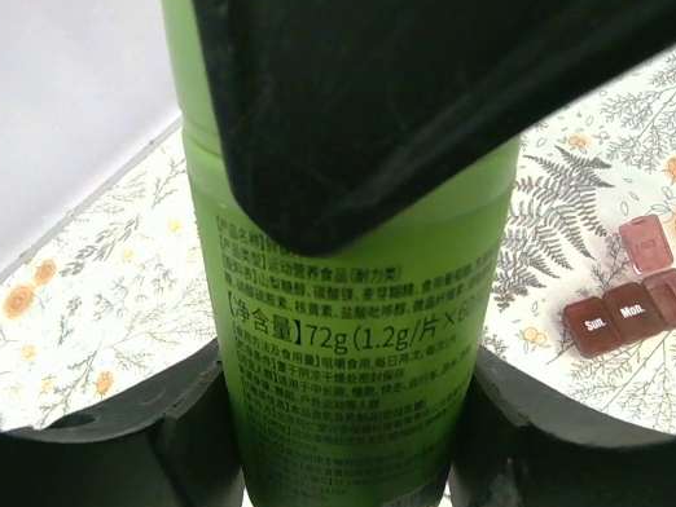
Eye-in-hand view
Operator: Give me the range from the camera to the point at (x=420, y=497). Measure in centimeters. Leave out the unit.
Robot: 10.3
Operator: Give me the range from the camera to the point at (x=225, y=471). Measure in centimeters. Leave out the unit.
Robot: 10.5
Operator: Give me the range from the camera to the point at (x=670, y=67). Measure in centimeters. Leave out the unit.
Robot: 43.3
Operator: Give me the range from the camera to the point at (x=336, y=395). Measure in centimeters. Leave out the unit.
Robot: 8.0
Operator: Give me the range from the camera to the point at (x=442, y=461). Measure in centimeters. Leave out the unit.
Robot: 10.2
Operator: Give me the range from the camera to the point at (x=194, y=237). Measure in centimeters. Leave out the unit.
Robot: 51.5
